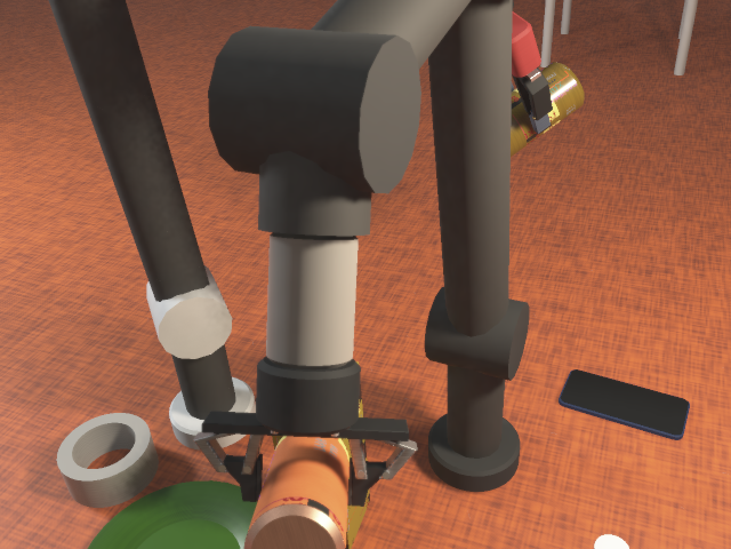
The can at pixel (303, 496) or the phone at pixel (625, 404), farther from camera?
Answer:
phone
Pixel (183, 423) or pixel (408, 245), farther from camera?
Answer:
pixel (408, 245)
Pixel (122, 447) or pixel (426, 103), farther from camera?
Answer:
pixel (426, 103)
Pixel (552, 252) or pixel (189, 500), farther from camera?
Answer:
pixel (552, 252)
How far from the camera would you say pixel (479, 480) is? Give it in millimeters.
Answer:
816
